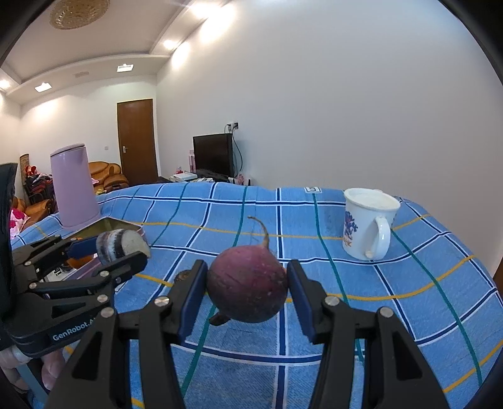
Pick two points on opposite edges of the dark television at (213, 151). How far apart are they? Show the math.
Real size: about 43.3 cm
Endpoints: (212, 134), (215, 173)
Apparent size = sqrt((215 - 212)^2 + (173 - 134)^2) = 39 px
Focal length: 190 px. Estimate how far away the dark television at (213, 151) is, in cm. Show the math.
Distance = focal length * real size / apparent size = 190 * 43.3 / 39 = 210.9 cm
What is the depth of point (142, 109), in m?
3.542
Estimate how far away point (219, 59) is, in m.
1.715
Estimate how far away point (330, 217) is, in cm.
35.9
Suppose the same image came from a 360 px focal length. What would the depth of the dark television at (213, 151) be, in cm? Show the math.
Distance = focal length * real size / apparent size = 360 * 43.3 / 39 = 399.7 cm
